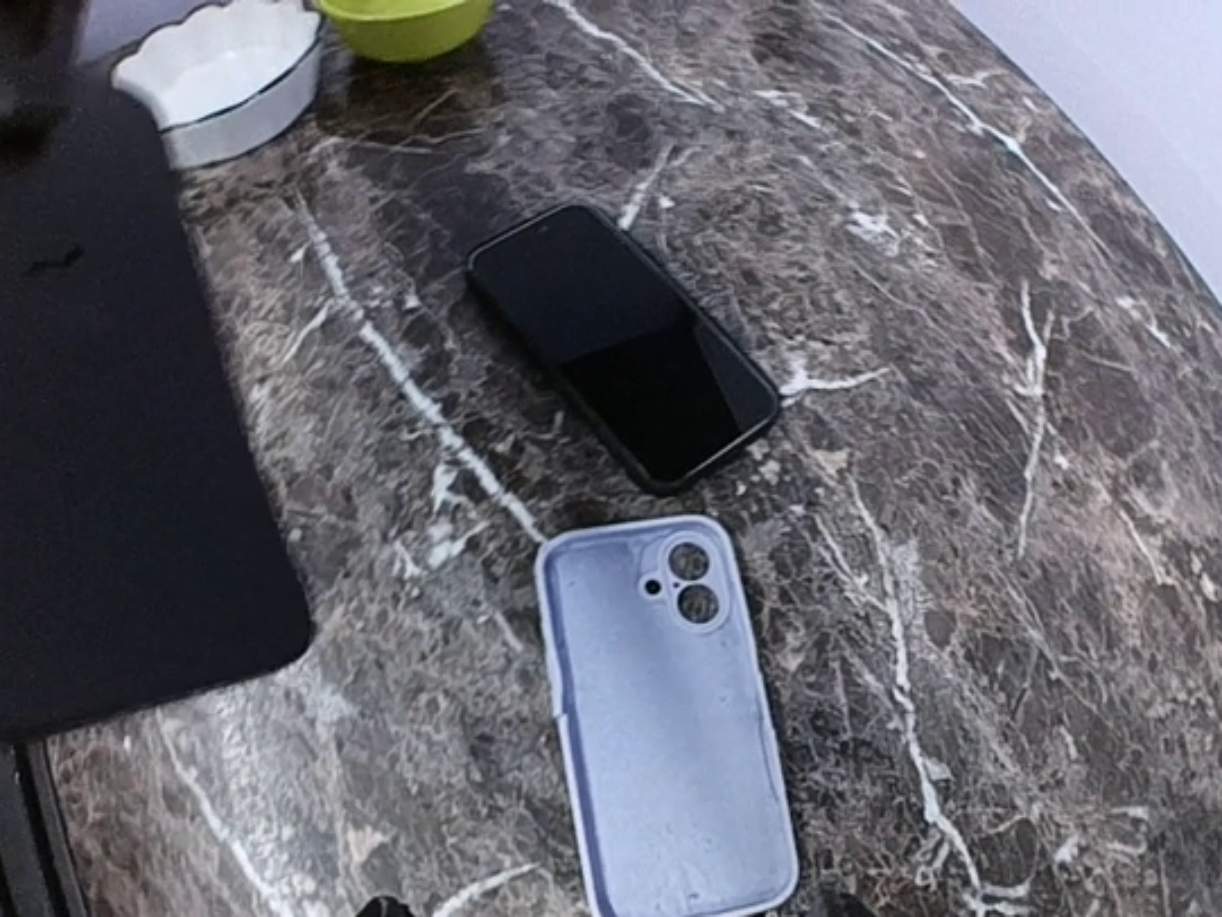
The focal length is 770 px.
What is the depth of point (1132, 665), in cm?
29.9
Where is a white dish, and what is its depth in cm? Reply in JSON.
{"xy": [227, 77], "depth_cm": 38.5}
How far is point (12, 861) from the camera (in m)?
0.24
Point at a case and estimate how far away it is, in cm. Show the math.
Location: (662, 712)
Edge pixels: (562, 742), (767, 706)
Size in pixels = sqrt((767 - 562)^2 + (742 - 706)^2) = 208 px
Actual size ≈ 7.7 cm
Depth = focal length * actual size / size in pixels = 770 * 7.7 / 208 = 28.5 cm
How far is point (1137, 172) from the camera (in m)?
0.43
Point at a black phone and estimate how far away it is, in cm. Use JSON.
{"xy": [671, 396], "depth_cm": 31.7}
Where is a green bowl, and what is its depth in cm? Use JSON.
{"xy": [400, 32], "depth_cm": 36.3}
